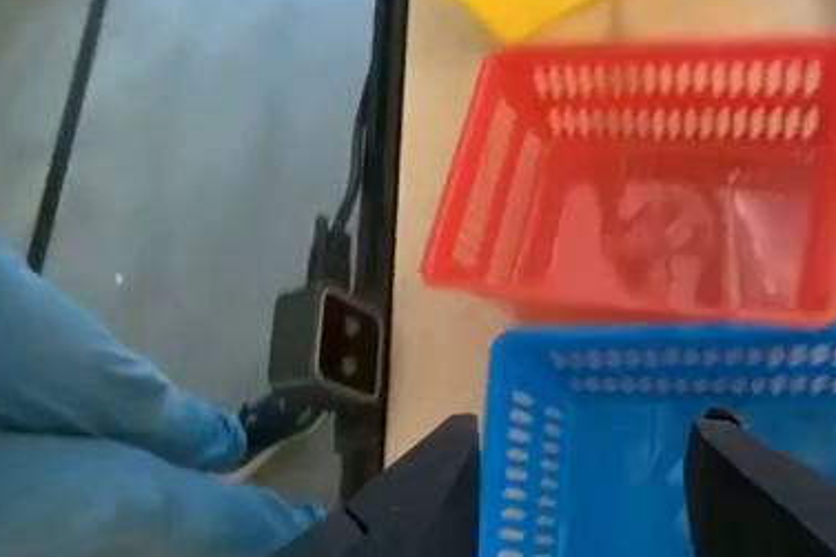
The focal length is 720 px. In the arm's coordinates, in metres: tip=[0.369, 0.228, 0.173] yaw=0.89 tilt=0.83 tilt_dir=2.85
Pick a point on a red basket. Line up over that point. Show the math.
Red basket: pixel (650, 183)
Where the gripper would land: (733, 545)
Offset right in the image: about -0.019 m
Offset up in the image: about 0.157 m
Image right, in the arm's axes = (cos(yaw), sin(yaw)) = (cos(0.89), sin(0.89)) = (0.629, 0.777)
Image up, in the arm's axes = (-sin(yaw), cos(yaw)) = (-0.777, 0.629)
Move = offset right * image right + offset up * image up = -0.019 * (0.629, 0.777) + 0.157 * (-0.777, 0.629) = (-0.134, 0.084) m
Target = tip + move = (0.369, 0.228) + (-0.134, 0.084) = (0.235, 0.312) m
Length of the move = sqrt((-0.134)^2 + 0.084^2) = 0.158 m
Lined up before the move (within 0.02 m)? 0.158 >= 0.02, so no
